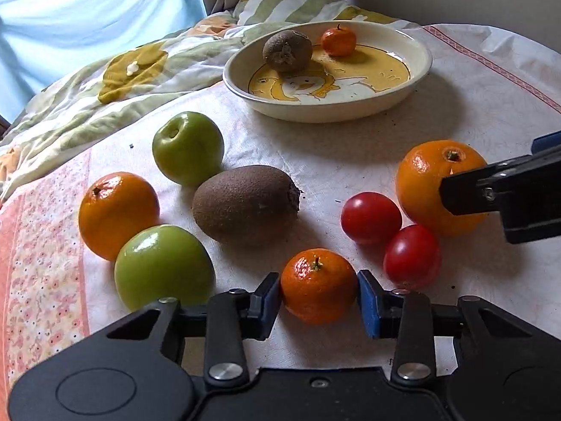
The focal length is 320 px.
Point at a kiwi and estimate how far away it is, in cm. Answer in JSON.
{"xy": [250, 205], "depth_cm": 16.9}
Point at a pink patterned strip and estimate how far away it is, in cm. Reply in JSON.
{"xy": [430, 29], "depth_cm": 37.0}
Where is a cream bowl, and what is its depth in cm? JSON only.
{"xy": [240, 68], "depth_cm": 29.7}
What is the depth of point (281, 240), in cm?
18.9
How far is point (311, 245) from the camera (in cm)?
18.6
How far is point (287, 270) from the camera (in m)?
0.140
